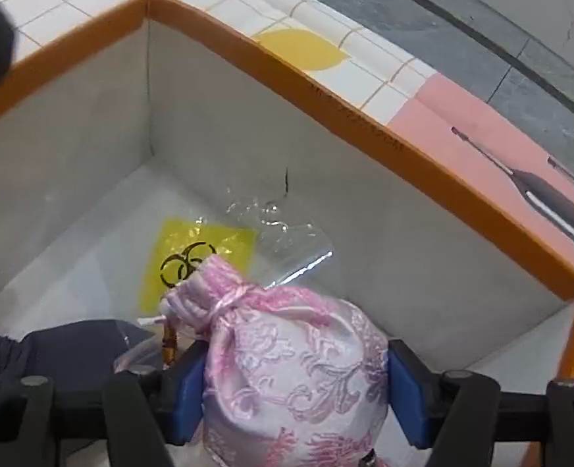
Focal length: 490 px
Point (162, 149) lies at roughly 24.3cm from the camera.
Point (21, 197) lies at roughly 18.5cm from the camera.
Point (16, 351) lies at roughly 17.7cm from the camera.
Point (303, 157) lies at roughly 18.9cm from the camera.
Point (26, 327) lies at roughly 20.4cm from the camera.
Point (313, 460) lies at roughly 10.8cm from the camera.
